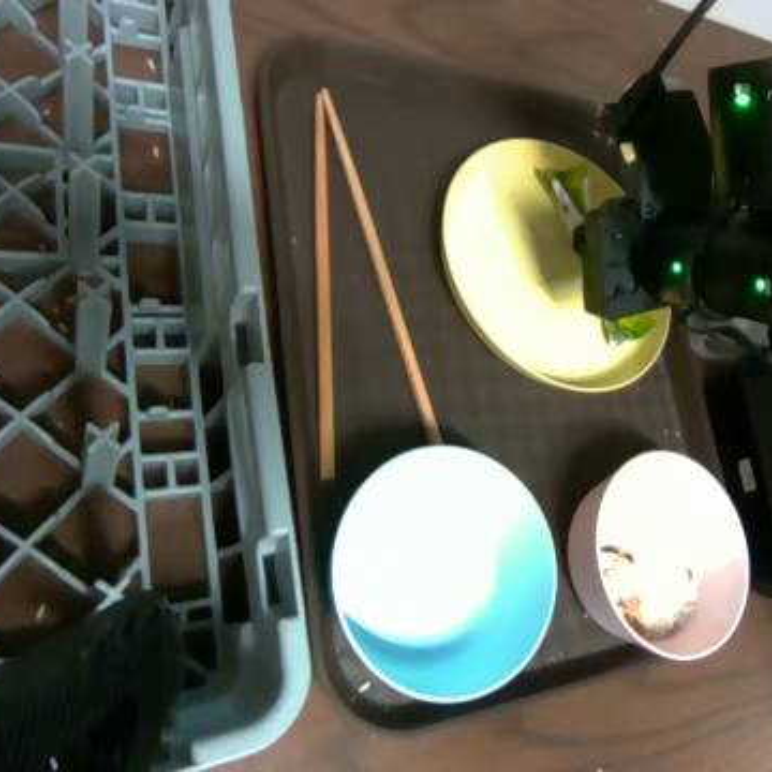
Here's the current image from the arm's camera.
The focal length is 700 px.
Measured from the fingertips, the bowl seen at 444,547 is 288 millimetres away.
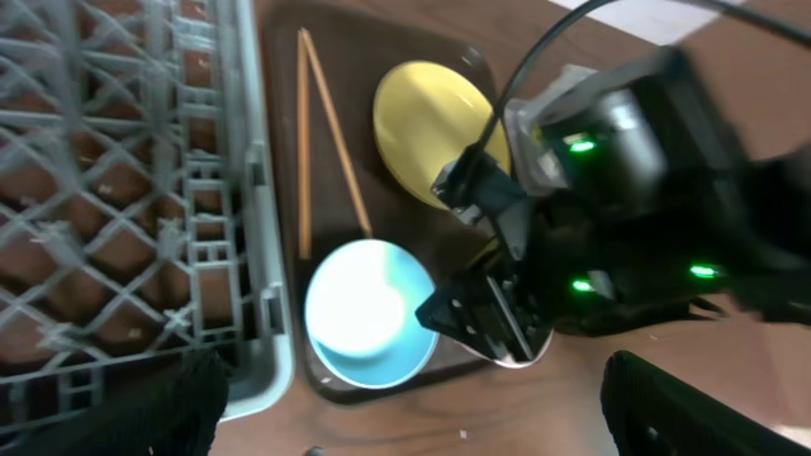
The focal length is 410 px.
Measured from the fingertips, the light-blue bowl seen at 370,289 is 287 millimetres away.
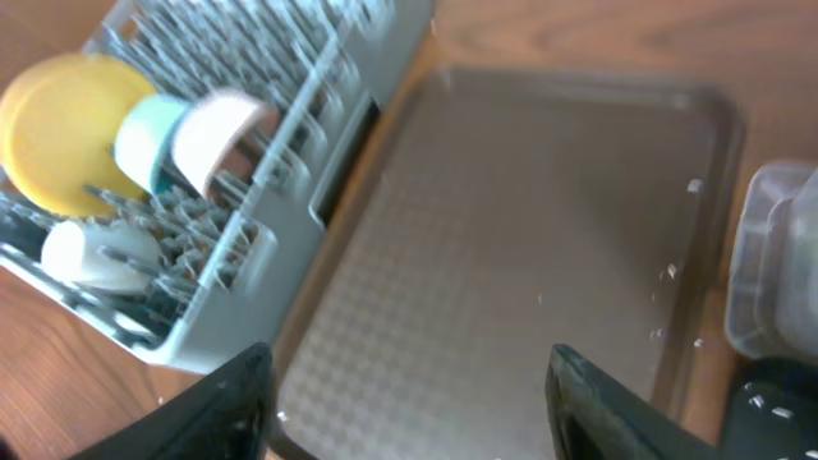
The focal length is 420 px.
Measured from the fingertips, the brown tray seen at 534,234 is 268 millimetres away.
